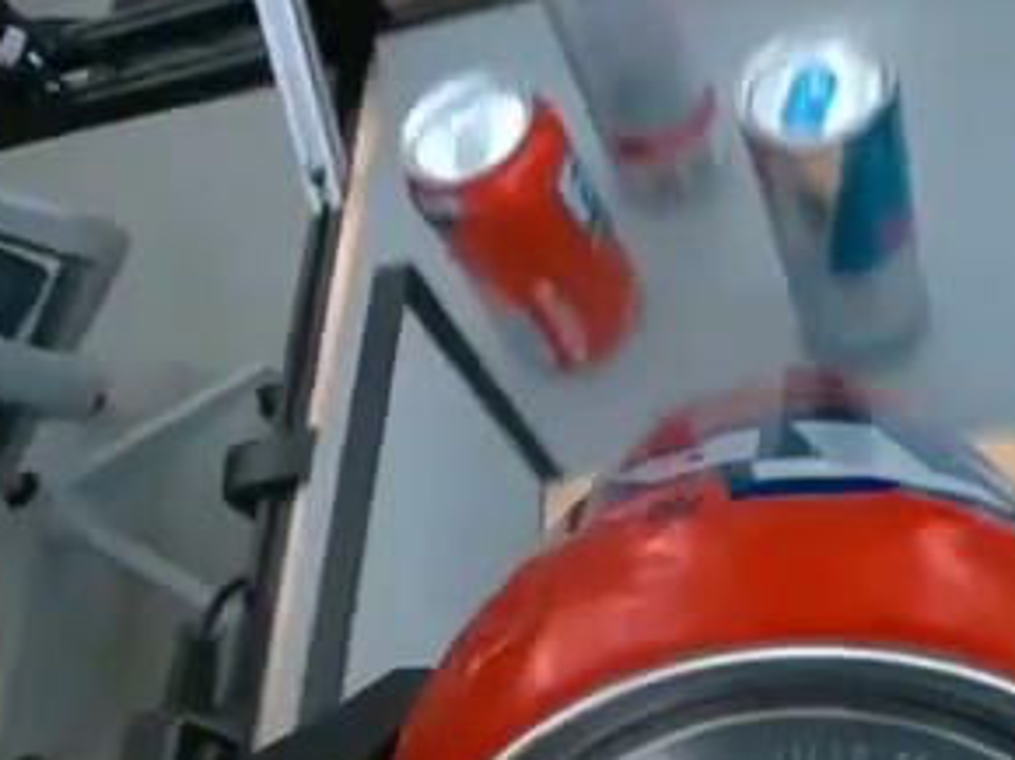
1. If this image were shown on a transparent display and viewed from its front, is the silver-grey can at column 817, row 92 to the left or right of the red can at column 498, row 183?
right
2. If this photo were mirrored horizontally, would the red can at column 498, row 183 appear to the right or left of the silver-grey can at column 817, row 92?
right
